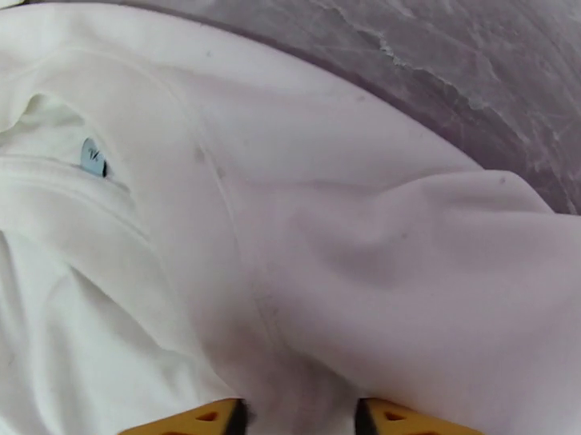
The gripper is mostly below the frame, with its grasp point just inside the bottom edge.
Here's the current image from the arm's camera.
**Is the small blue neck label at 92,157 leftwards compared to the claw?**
yes

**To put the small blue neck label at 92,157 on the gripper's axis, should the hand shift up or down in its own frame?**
up

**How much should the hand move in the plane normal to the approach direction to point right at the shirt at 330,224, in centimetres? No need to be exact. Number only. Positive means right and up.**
[1, 5]

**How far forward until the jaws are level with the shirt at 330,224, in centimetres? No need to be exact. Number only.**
3

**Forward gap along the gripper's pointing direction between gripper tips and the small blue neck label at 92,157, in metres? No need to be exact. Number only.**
0.05

